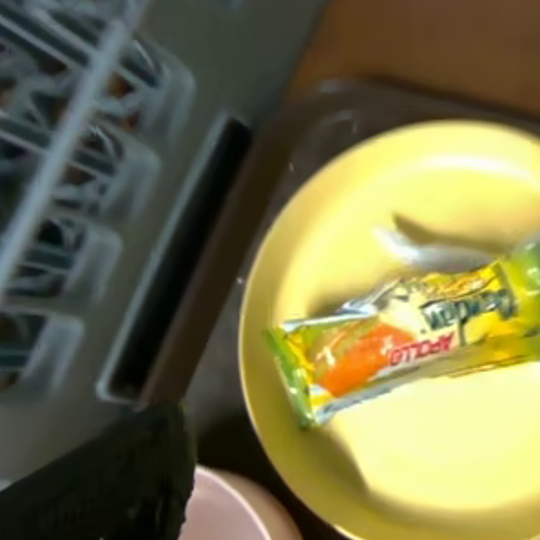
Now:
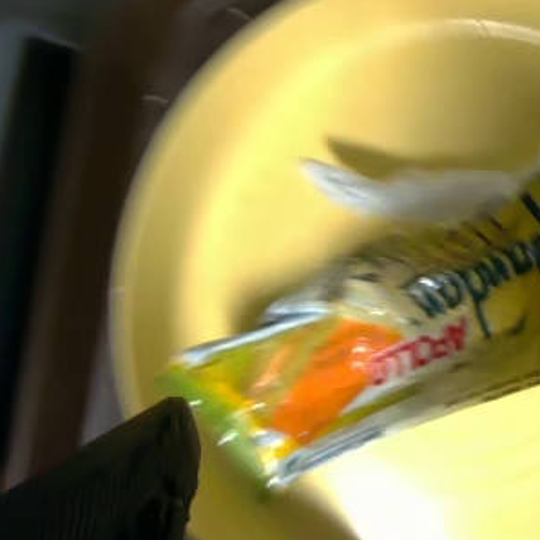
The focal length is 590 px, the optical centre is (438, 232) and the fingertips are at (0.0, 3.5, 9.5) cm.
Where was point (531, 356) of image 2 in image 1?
[484, 356]
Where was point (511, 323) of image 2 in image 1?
[477, 338]
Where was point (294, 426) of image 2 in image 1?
[334, 385]
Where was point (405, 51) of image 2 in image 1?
[450, 173]
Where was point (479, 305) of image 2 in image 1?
[462, 325]
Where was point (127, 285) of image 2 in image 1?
[251, 274]
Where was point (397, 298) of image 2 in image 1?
[416, 314]
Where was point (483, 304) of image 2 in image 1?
[464, 325]
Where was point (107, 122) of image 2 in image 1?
[261, 175]
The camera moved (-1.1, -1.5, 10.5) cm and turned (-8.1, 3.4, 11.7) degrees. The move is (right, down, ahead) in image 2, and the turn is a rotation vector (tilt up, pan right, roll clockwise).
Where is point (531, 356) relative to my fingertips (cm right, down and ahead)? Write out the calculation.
In image 1: (484, 356)
Lens distortion: small
Corrected for the turn = (484, 356) rotated by (8.1, -3.4, -11.7) degrees = (464, 263)
Disparity in y = 263 − 356 = -93 px
Pixels from centre = 263 − 232 = 31 px
Depth = (focal length × move down − pixels from centre × move ahead) / disparity = (590 × (-1.5) − 31 × 10.5) / (-93) = (-885 − 325.5) / (-93) = -1210.5 / (-93) = 13.0 cm
Right of the camera = (x − centre x) × depth / focal length = (531 − 438) × 13.0 / 590 = 2.0 cm
Down from the camera = (y − centre y) × depth / focal length = (356 − 232) × 13.0 / 590 = 2.7 cm
Offset = (right, down, depth) − fingertips = (2.0, 2.7, 13.0) − (0.0, 3.5, 9.5) = (2.0, -0.8, 3.5) cm
Between the fingers? no
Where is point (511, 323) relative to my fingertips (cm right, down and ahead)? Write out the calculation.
In image 1: (477, 338)
Lens distortion: small
Corrected for the turn = (477, 338) rotated by (8.1, -3.4, -11.7) degrees = (454, 247)
Disparity in y = 247 − 323 = -76 px
Pixels from centre = 247 − 232 = 15 px
Depth = (focal length × move down − pixels from centre × move ahead) / disparity = (590 × (-1.5) − 15 × 10.5) / (-76) = (-885 − 157.5) / (-76) = -1042.5 / (-76) = 13.7 cm
Right of the camera = (x − centre x) × depth / focal length = (511 − 438) × 13.7 / 590 = 1.7 cm
Down from the camera = (y − centre y) × depth / focal length = (323 − 232) × 13.7 / 590 = 2.1 cm
Offset = (right, down, depth) − fingertips = (1.7, 2.1, 13.7) − (0.0, 3.5, 9.5) = (1.7, -1.4, 4.2) cm
Between the fingers? no
